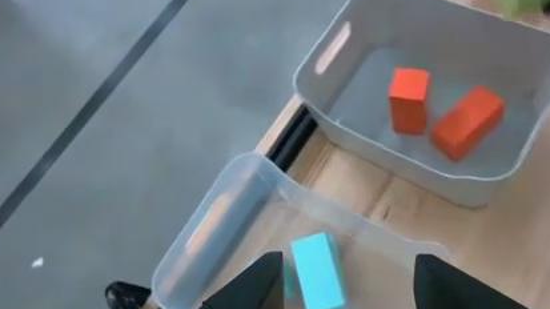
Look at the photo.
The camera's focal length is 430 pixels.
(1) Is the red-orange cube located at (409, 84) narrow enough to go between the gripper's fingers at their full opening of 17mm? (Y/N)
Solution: N.
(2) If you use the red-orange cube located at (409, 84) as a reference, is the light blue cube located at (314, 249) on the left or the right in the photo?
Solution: Left.
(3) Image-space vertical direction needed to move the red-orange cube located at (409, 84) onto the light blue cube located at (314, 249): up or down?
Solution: Down.
